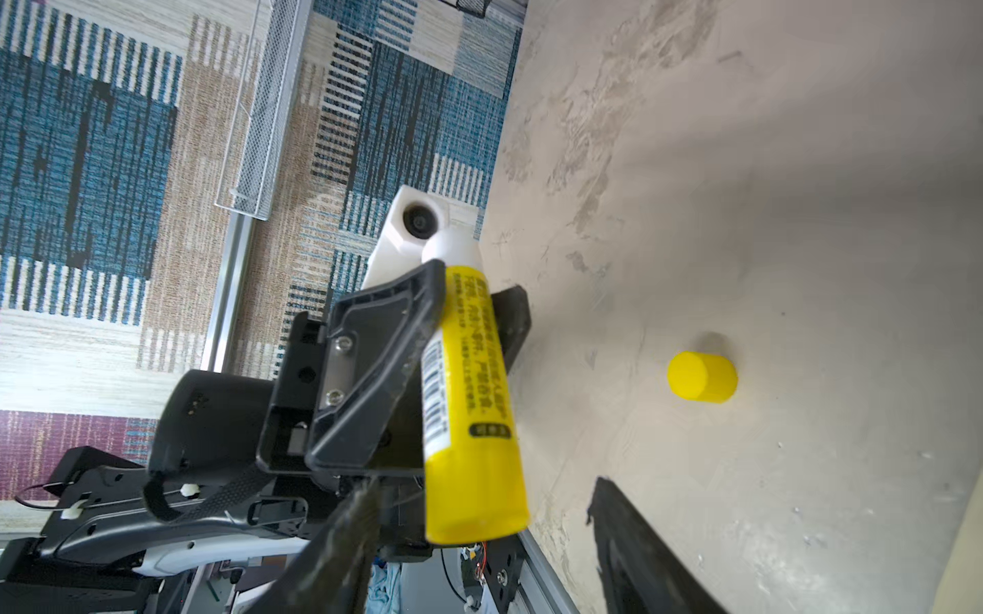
The straight-line distance between the gripper tips and the small yellow cylindrical cap is 5.7 in.
